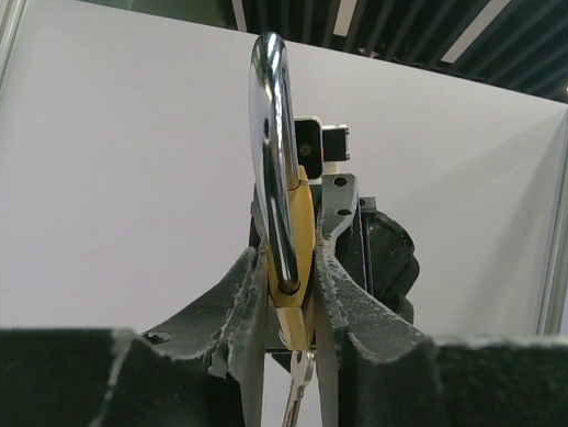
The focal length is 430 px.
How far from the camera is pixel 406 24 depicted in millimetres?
2553

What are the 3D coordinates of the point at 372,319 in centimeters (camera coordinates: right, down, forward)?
(1.7, 2.1, 8.4)

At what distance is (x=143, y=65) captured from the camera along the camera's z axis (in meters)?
0.755

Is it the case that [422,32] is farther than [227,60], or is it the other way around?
[422,32]

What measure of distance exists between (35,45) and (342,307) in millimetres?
865

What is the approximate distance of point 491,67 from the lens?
111.50 inches

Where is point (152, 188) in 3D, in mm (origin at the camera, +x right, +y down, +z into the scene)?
(-225, -44, 741)

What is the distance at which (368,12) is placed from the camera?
101.15 inches

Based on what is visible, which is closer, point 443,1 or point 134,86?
point 134,86

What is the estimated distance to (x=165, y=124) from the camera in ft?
2.455

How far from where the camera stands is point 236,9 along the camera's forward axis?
101.19 inches

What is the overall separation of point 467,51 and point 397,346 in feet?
10.111

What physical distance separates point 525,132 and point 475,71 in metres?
2.487

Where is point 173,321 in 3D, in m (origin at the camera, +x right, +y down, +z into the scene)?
(-0.022, 0.021, 0.085)

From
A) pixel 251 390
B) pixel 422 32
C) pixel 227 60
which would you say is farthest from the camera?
pixel 422 32

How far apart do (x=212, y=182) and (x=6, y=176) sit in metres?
0.356

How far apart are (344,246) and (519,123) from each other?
66.8 cm

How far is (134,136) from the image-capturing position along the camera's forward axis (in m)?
0.747

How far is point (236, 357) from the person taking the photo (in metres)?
0.063

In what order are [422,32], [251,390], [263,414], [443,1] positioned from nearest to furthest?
[251,390] → [263,414] → [443,1] → [422,32]

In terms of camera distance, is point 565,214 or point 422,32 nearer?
point 565,214

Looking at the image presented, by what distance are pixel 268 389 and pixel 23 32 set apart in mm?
752

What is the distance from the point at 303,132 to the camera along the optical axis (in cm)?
29.0
